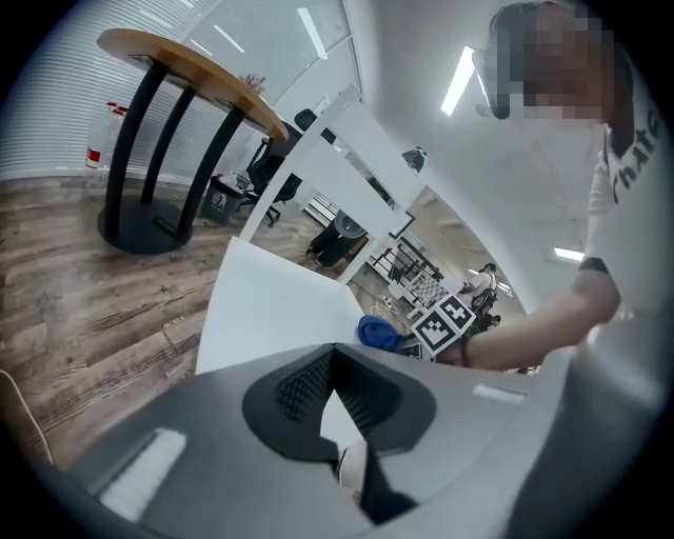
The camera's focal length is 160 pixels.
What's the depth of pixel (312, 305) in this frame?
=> 13.2 in or so.
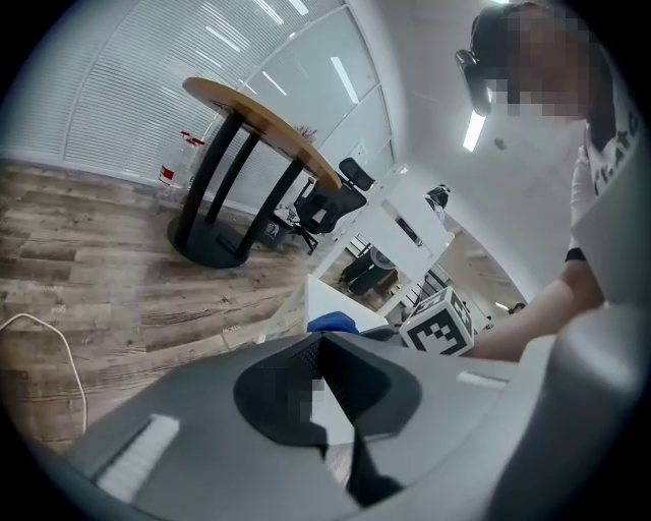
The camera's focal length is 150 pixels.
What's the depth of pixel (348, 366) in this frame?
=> 3.0 in or so.
